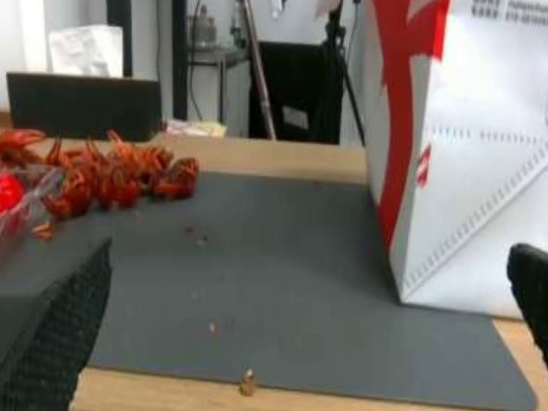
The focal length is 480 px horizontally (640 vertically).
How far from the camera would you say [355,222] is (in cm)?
50.4

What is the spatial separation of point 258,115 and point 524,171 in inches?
104.21

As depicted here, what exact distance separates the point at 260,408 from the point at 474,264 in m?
0.18

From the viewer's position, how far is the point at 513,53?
0.31m

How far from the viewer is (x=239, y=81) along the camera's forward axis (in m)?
2.42

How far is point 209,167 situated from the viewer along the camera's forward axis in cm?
68.5

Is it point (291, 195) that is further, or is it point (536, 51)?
point (291, 195)

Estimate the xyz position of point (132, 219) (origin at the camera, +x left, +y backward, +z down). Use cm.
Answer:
(14.4, -48.7, 1.1)

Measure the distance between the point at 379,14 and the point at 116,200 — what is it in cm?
29.9

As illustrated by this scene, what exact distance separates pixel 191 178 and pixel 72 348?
1.573 ft

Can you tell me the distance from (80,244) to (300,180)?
0.30 metres

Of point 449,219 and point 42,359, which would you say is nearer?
point 42,359

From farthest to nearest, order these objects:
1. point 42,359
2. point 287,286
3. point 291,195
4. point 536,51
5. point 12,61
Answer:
point 12,61 → point 291,195 → point 287,286 → point 536,51 → point 42,359

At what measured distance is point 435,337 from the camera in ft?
1.03

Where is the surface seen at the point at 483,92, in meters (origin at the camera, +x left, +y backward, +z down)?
(-0.137, -0.316, -0.055)

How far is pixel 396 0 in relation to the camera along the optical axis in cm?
38.4

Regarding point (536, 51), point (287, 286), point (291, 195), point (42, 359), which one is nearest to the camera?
point (42, 359)

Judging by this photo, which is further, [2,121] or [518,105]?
[2,121]

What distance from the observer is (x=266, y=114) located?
2.76 meters

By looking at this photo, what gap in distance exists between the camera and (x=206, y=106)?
2.00m

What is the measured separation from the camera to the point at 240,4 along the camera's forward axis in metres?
2.81

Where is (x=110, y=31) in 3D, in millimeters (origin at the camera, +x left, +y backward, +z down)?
(279, -825, -222)

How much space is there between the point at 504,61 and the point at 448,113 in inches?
1.61
